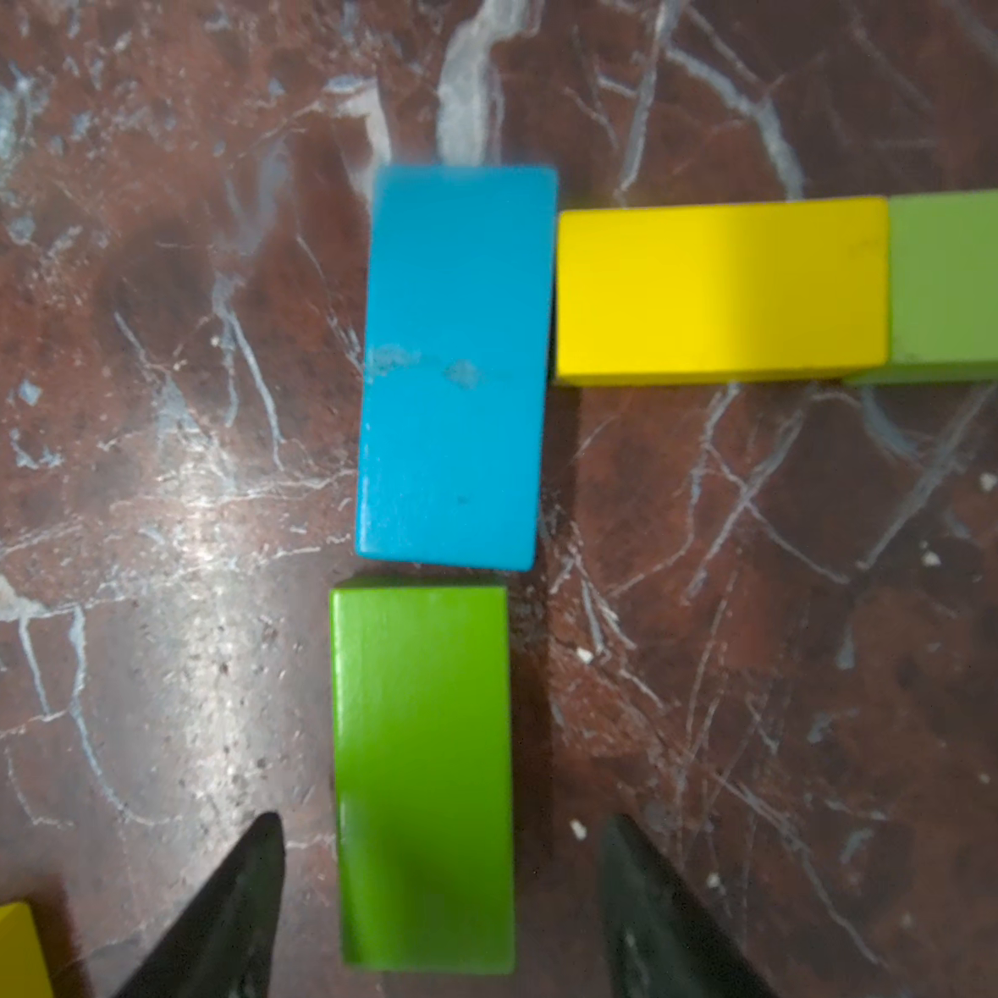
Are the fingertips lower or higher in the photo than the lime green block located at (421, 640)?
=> In the photo, the fingertips appear lower than the lime green block located at (421, 640).
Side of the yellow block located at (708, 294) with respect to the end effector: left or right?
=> The yellow block located at (708, 294)? right.
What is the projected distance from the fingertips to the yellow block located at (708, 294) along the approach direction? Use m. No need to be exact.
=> Close to 0.03 m.
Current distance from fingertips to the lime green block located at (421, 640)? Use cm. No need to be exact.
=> 3 cm.
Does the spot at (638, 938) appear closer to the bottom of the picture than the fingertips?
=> Yes.
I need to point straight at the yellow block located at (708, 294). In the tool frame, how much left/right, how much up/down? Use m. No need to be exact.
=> The gripper should go 0.04 m right and 0.08 m up.
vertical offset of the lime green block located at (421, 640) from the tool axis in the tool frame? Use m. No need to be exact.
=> Shift 0.03 m up.
